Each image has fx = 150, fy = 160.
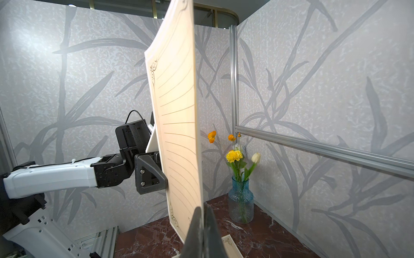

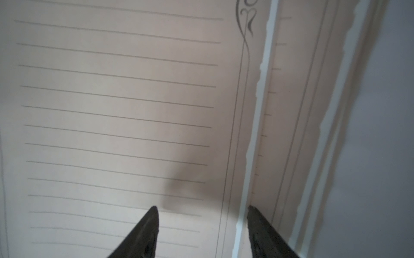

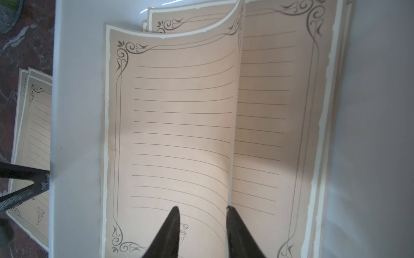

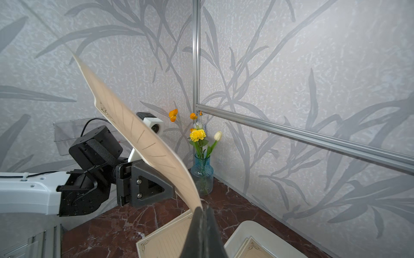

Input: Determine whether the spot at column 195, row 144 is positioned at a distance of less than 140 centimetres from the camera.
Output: Yes.
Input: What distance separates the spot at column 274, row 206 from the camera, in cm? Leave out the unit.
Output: 68.8
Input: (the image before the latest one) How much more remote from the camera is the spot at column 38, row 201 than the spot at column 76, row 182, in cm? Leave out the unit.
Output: 11.0
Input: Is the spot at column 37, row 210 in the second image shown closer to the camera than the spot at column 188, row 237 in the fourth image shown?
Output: No.
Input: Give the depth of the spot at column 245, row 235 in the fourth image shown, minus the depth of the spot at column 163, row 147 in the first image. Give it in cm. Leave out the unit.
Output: 35.3
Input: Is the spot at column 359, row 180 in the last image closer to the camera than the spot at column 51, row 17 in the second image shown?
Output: No.
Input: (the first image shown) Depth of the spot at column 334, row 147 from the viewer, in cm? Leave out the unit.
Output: 45.8
